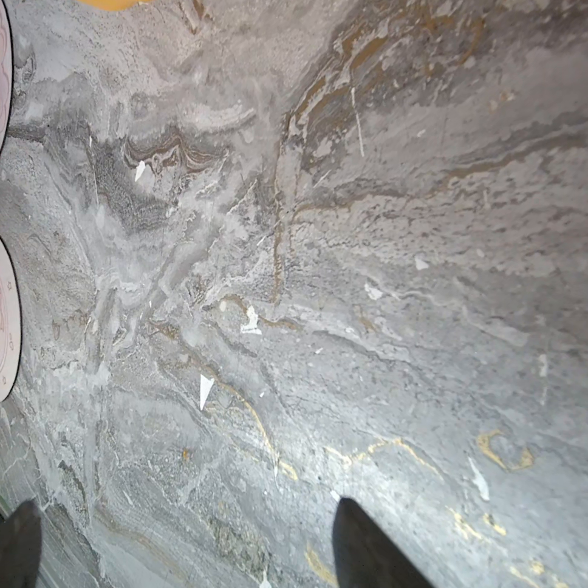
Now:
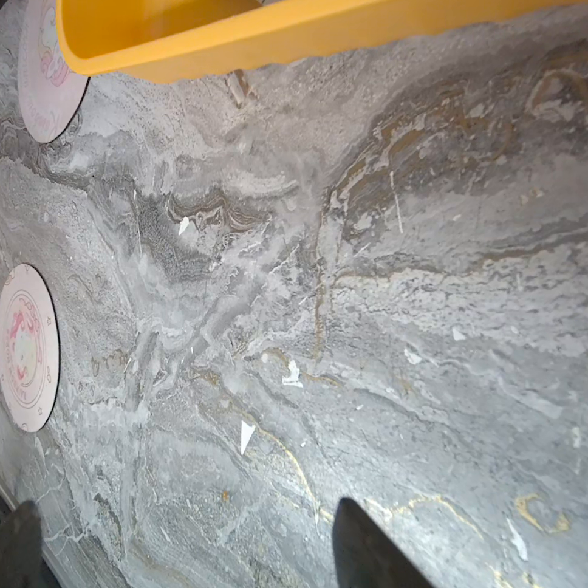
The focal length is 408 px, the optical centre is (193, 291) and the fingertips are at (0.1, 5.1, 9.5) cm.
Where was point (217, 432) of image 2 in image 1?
[177, 389]
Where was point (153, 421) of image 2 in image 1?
[113, 382]
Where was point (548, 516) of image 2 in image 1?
[511, 452]
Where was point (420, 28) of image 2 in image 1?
out of view
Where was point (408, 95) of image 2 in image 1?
out of view
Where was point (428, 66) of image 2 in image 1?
out of view
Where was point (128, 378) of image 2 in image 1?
[88, 339]
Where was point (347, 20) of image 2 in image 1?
out of view
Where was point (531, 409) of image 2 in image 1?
[496, 339]
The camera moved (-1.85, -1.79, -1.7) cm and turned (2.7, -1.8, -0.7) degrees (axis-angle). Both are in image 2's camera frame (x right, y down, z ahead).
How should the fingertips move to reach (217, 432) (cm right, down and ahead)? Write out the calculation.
Match in image 1: (177, 389)
Lens distortion: small
With the camera's turn undone = (177, 389) rotated by (-2.7, 1.8, 0.7) degrees = (188, 409)
Shift in x = 188 − 217 = -29 px
Pixels from centre = 188 − 193 = -5 px
Depth = (focal length × move right − pixels from centre × move ahead) ÷ shift = (408 × (-1.85) − (-5) × (-1.7)) ÷ (-29) = (-754.8 − 8.5) ÷ (-29) = -763.3 ÷ (-29) = 26.3 cm
Right of the camera ≈ 1.6 cm
Down from the camera ≈ 8.5 cm
From the fingertips = (right, down, depth) − fingertips = (1.6, 8.5, 26.3) − (0.1, 5.1, 9.5) = (1.5, 3.4, 16.8) cm
Between the fingers? no
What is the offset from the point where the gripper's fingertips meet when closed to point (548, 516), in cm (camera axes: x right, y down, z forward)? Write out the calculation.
Match in image 1: (511, 452)
Lens distortion: small, but non-square pixels can throw off triangulation
Depth ≈ 14.5 cm
Right of the camera ≈ 12.7 cm
Down from the camera ≈ 7.5 cm
From the fingertips = (right, down, depth) − fingertips = (12.7, 7.5, 14.5) − (0.1, 5.1, 9.5) = (12.6, 2.4, 5.0) cm
Between the fingers? no
